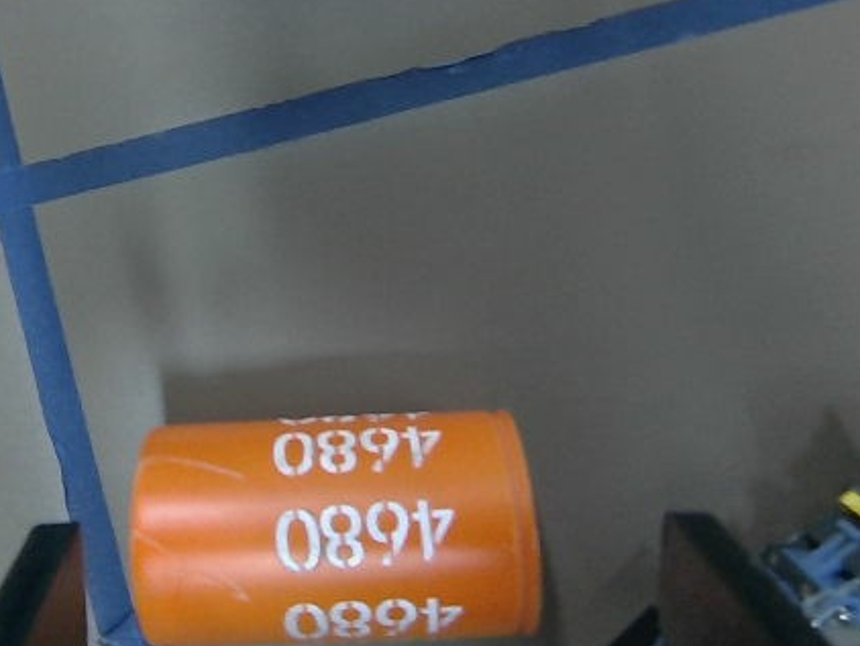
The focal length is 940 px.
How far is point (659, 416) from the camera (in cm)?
22.7
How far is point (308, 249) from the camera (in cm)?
23.1
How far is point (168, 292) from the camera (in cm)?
23.3
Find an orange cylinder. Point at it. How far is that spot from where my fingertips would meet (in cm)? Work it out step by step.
Where the fingertips would meet: at (364, 540), depth ≈ 16.0 cm
Orange cylinder: at (337, 528), depth ≈ 18.5 cm
Forward = object depth - fingertip depth = 18.5 - 16.0 = 2.5 cm
Right of the fingertips ≈ -0.3 cm
Down from the fingertips ≈ 0.7 cm
Distance = sqrt(forward^2 + right^2 + down^2) = sqrt(2.5^2 + (-0.3)^2 + 0.7^2) = 2.6 cm
